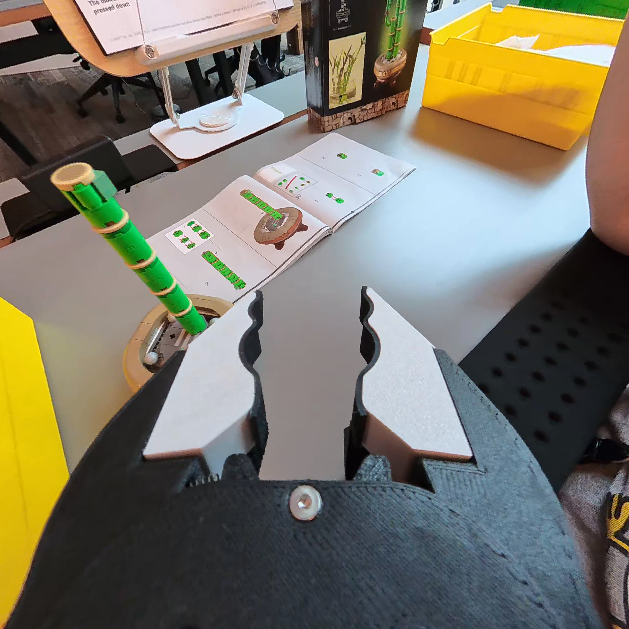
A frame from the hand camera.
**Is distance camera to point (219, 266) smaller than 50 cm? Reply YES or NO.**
YES

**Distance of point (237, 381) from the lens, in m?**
0.080 m

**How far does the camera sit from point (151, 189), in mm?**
423 mm

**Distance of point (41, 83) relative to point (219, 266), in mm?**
3957 mm

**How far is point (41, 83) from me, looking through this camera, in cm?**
255.6 cm

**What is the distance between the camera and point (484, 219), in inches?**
14.2 in

